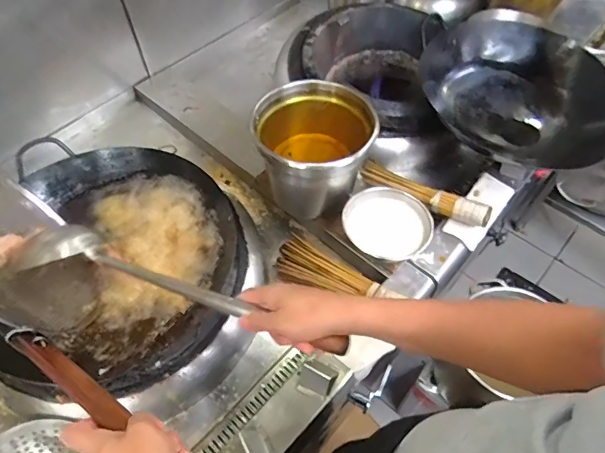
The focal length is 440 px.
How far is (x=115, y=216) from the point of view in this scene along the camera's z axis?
0.80 m

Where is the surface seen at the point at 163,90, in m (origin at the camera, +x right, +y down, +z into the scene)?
(-0.360, -0.354, 1.145)

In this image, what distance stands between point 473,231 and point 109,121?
931 mm

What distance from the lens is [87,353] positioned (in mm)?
658

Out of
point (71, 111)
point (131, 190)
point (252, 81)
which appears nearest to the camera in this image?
point (131, 190)

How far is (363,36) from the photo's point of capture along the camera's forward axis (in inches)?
49.63

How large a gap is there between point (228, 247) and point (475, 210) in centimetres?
48.7

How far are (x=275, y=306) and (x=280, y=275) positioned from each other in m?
0.36

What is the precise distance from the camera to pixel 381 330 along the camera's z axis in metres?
0.47

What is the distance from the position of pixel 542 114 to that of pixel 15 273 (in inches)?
42.45

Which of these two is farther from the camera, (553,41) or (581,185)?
(581,185)

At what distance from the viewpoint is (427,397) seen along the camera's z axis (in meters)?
1.13

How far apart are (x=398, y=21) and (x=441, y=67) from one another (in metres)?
0.25

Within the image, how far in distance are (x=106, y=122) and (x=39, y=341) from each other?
780 millimetres

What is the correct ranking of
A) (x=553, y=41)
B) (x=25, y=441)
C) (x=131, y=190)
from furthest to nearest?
(x=553, y=41) > (x=131, y=190) > (x=25, y=441)

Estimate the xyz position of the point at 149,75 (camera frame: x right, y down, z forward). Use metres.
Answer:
(-0.405, -0.399, 1.166)

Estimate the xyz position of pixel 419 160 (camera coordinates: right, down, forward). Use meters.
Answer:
(0.280, -0.159, 1.057)

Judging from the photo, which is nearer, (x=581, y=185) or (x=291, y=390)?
(x=291, y=390)

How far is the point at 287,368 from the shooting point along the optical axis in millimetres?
783

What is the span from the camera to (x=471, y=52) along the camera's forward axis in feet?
3.38

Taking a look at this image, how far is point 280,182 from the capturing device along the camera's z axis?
84.8 cm

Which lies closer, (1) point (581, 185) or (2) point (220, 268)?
(2) point (220, 268)

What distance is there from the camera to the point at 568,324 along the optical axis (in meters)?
0.39
